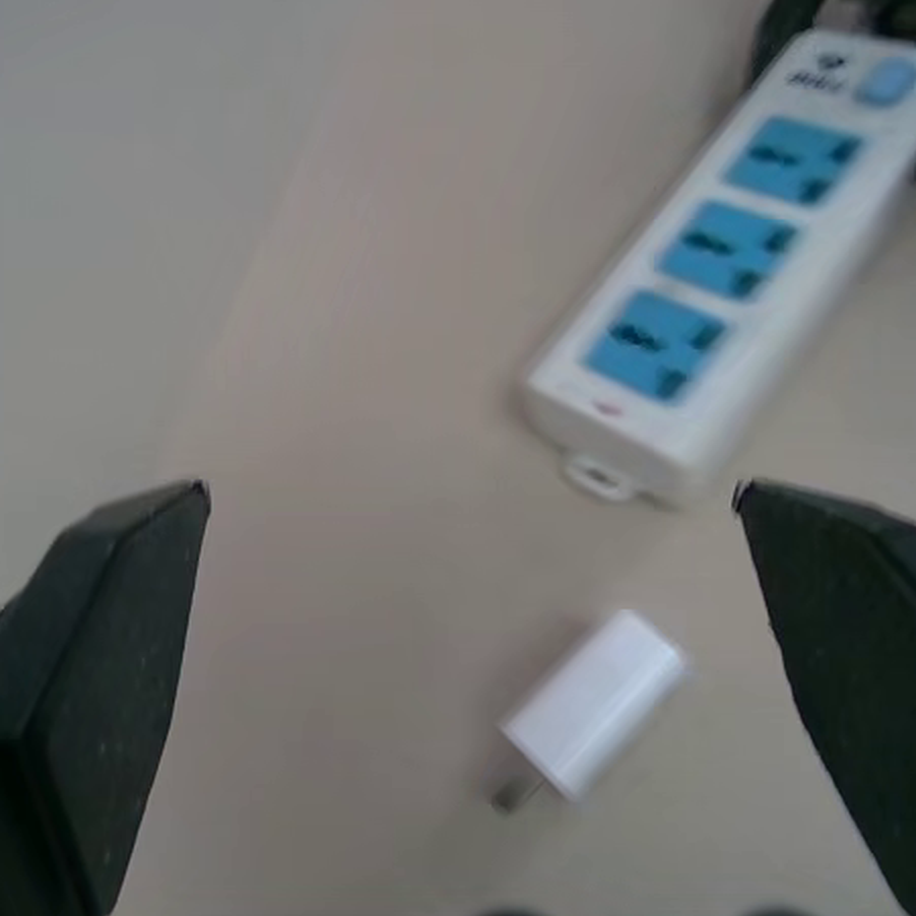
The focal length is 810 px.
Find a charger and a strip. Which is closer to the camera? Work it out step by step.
Charger: at (592, 707), depth ≈ 19.3 cm
Strip: at (728, 244), depth ≈ 25.3 cm
Comparison: 19.3 < 25.3
Closer: charger
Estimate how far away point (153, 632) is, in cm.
8.3
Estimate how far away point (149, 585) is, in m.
0.082
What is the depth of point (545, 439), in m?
0.274
